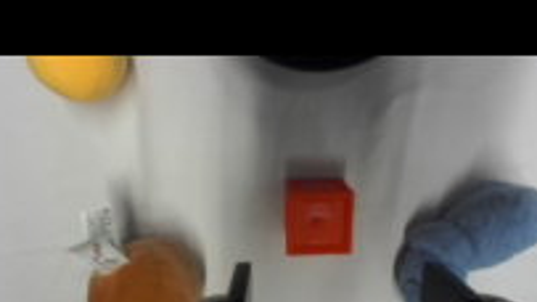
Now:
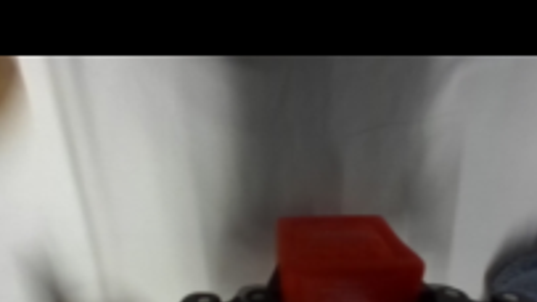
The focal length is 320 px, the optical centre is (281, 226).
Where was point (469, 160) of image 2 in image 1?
[401, 151]
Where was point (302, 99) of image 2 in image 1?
[305, 100]
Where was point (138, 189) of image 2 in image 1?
[195, 143]
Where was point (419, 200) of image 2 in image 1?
[369, 172]
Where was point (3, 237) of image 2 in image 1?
[101, 163]
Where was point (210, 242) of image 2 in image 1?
[235, 183]
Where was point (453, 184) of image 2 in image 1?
[390, 165]
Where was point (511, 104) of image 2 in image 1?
[428, 121]
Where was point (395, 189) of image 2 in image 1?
[355, 164]
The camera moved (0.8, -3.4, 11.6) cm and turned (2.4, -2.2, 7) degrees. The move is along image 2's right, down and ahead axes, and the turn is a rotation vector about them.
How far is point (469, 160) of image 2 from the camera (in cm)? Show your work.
Match in image 1: (401, 151)
Lens distortion: small
Without the rotation = (401, 151) rotated by (-2.4, 2.2, -7) degrees = (405, 149)
Disparity in x = 405 - 469 = -64 px
Pixels from centre = 405 - 281 = 124 px
Depth = (focal length * move right - pixels from centre * move ahead) / disparity = (320 * 0.8 - 124 * 11.6) / (-64) = (256 - 1438.4) / (-64) = -1182.4 / (-64) = 18.5 cm
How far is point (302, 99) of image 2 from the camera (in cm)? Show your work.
Match in image 1: (305, 100)
Lens distortion: small
Without the rotation = (305, 100) rotated by (-2.4, 2.2, -7) degrees = (302, 112)
Disparity in y = 112 - 99 = 13 px
Pixels from centre = 112 - 226 = -114 px
Depth = (focal length * move down - pixels from centre * move ahead) / disparity = (320 * (-3.4) - (-114) * 11.6) / 13 = (-1088 - (-1322.4)) / 13 = 234.4 / 13 = 18.0 cm
